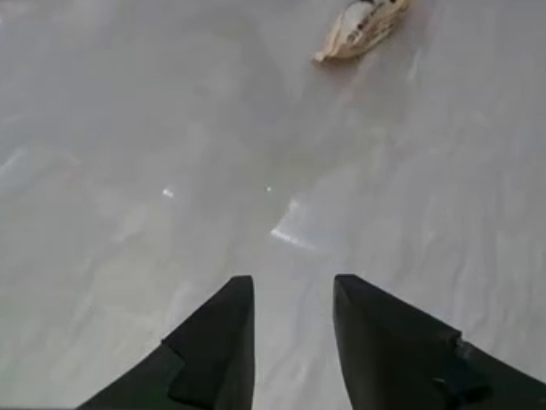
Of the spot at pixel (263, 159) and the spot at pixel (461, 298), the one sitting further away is the spot at pixel (263, 159).
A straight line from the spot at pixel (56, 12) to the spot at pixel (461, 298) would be 10.9 in long.
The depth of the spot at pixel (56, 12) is 12.2 in.
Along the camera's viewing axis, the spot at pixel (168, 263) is 8.5 in out.
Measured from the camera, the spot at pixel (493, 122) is 11.2 in away.
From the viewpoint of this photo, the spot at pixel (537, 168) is 10.5 in away.
